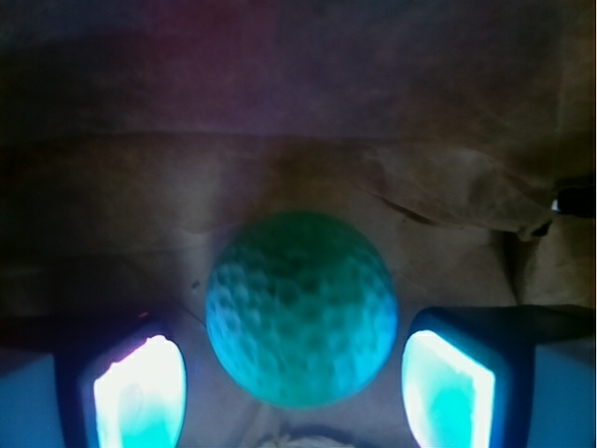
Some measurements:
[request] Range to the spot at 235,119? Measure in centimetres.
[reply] 6.2
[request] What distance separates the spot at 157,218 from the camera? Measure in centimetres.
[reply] 7.6
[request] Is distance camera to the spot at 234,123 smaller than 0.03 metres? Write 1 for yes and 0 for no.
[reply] 0
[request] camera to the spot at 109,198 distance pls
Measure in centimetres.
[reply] 7.0
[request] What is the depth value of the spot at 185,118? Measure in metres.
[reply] 0.061
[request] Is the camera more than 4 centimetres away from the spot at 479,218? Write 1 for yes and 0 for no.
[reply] 1
